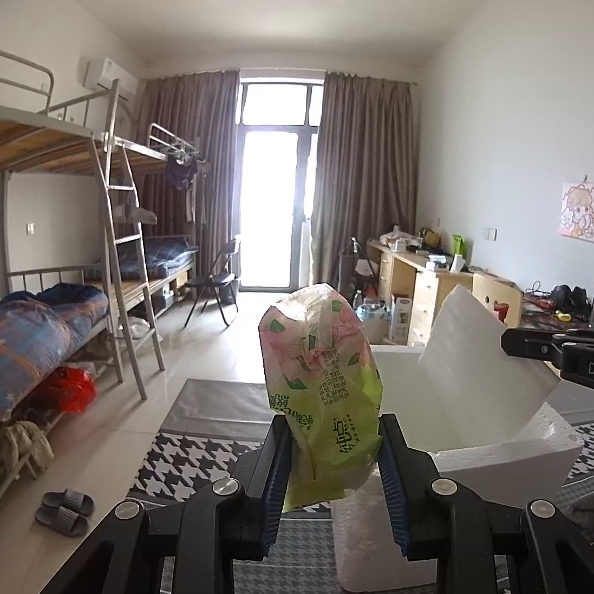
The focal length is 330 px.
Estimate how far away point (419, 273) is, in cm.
214.2
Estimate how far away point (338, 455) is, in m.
0.101
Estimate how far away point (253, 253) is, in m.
3.774
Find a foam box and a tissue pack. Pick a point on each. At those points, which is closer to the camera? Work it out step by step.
Foam box: at (503, 464), depth ≈ 17.5 cm
Tissue pack: at (323, 371), depth ≈ 11.0 cm
Compare the depths: 11.0 < 17.5
Closer: tissue pack
